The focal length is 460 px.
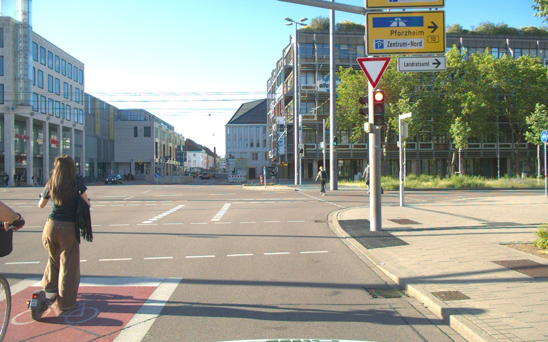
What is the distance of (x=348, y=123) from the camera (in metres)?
58.7

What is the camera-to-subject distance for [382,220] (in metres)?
13.4

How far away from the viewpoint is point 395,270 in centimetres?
699

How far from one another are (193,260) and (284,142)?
196ft

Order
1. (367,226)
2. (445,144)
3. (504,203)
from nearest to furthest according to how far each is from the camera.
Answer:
(367,226)
(504,203)
(445,144)

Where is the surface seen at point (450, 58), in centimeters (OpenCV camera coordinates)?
(410, -249, 1101)

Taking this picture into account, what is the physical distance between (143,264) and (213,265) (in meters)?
1.11

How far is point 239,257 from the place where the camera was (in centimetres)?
797

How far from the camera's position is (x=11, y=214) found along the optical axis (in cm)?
303

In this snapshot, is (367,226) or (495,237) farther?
(367,226)

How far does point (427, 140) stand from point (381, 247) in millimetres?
54813

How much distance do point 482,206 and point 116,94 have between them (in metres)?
25.8

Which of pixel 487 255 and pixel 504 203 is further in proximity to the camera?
pixel 504 203

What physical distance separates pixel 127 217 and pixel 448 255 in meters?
9.90

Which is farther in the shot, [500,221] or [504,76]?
[504,76]

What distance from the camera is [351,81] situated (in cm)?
5637

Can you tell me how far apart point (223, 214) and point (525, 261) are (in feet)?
32.7

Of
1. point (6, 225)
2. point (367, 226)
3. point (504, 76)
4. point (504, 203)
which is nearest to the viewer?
point (6, 225)

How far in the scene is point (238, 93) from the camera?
34101 mm

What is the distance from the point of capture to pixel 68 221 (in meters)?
4.89

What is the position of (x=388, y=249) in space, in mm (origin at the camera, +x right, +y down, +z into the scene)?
(2036, 1448, 8573)

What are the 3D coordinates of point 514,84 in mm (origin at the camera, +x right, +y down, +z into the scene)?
(30553, -10356, 59652)

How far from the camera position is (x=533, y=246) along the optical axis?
27.8ft
